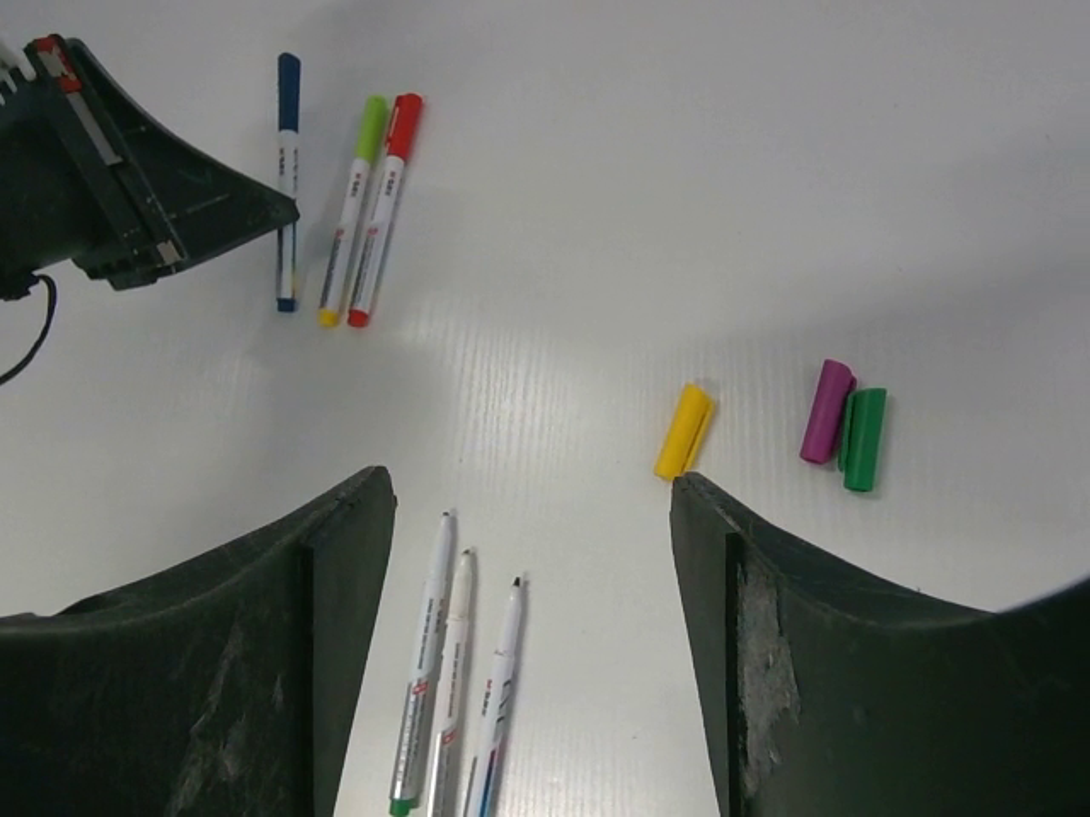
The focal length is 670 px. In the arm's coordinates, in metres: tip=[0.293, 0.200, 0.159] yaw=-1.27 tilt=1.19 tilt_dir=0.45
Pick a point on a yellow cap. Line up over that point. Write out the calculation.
Yellow cap: at (685, 431)
Where the gripper would land: (671, 535)
Error right in the picture ≈ 0.009 m
Error up in the picture ≈ 0.043 m
Picture right, in the arm's axes = (cos(yaw), sin(yaw)) = (cos(-1.27), sin(-1.27)) = (0.296, -0.955)
Picture up, in the arm's axes = (-sin(yaw), cos(yaw)) = (0.955, 0.296)
Move = error right × picture right + error up × picture up = 0.009 × (0.296, -0.955) + 0.043 × (0.955, 0.296) = (0.044, 0.004) m
New position = tip + move = (0.293, 0.200) + (0.044, 0.004) = (0.337, 0.204) m
Distance to move = √(0.044² + 0.004²) = 0.044 m
Lined up before moving (within 0.02 m)? 0.044 ≥ 0.02, so no
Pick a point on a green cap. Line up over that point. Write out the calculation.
Green cap: at (864, 439)
Where the gripper would land: (671, 535)
Error right in the picture ≈ 0.079 m
Error up in the picture ≈ 0.034 m
Picture right, in the arm's axes = (cos(yaw), sin(yaw)) = (cos(-1.27), sin(-1.27)) = (0.296, -0.955)
Picture up, in the arm's axes = (-sin(yaw), cos(yaw)) = (0.955, 0.296)
Move = error right × picture right + error up × picture up = 0.079 × (0.296, -0.955) + 0.034 × (0.955, 0.296) = (0.056, -0.065) m
New position = tip + move = (0.293, 0.200) + (0.056, -0.065) = (0.349, 0.135) m
Distance to move = √(0.056² + (-0.065)²) = 0.086 m
Lined up before moving (within 0.02 m)? 0.086 ≥ 0.02, so no
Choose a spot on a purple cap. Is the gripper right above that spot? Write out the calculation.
Purple cap: at (828, 411)
Where the gripper would land: (671, 535)
Error right in the picture ≈ 0.067 m
Error up in the picture ≈ 0.046 m
Picture right, in the arm's axes = (cos(yaw), sin(yaw)) = (cos(-1.27), sin(-1.27)) = (0.296, -0.955)
Picture up, in the arm's axes = (-sin(yaw), cos(yaw)) = (0.955, 0.296)
Move = error right × picture right + error up × picture up = 0.067 × (0.296, -0.955) + 0.046 × (0.955, 0.296) = (0.064, -0.050) m
New position = tip + move = (0.293, 0.200) + (0.064, -0.050) = (0.357, 0.150) m
Distance to move = √(0.064² + (-0.050)²) = 0.081 m
Lined up (within 0.02 m)? 0.081 ≥ 0.02, so no
